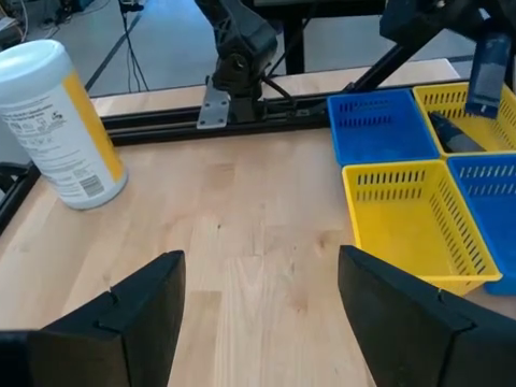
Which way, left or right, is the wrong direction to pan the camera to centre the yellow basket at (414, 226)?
Left.
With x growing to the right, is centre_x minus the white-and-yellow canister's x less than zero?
No.
